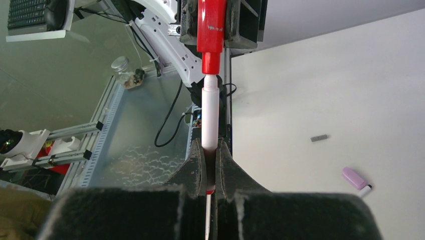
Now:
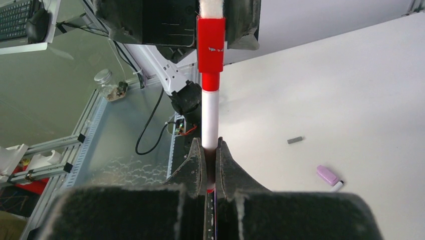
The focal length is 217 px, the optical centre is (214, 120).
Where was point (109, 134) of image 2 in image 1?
[126, 123]
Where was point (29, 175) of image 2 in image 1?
[52, 160]
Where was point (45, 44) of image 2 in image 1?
[63, 31]
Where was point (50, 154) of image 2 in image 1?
[71, 140]
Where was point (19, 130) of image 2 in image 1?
[41, 113]
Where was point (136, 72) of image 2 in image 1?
[153, 60]
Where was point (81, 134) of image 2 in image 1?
[99, 122]
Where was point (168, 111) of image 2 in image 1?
[185, 101]
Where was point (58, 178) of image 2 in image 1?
[78, 164]
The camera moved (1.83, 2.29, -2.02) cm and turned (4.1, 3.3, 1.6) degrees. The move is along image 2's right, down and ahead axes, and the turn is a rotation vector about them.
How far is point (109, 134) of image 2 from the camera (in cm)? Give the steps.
Match in image 1: (126, 123)
Lens distortion: small
With the camera's turn undone = (126, 123) rotated by (-4.1, -3.3, -1.6) degrees = (111, 142)
Parallax in y = 142 - 134 = 8 px, too small to triangulate
Depth ≈ 77.9 cm
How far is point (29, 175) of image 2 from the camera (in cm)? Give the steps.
Match in image 1: (52, 160)
Lens distortion: small
With the camera's turn undone = (52, 160) rotated by (-4.1, -3.3, -1.6) degrees = (30, 184)
Parallax in y = 184 - 175 = 9 px, too small to triangulate
Depth ≈ 73.8 cm
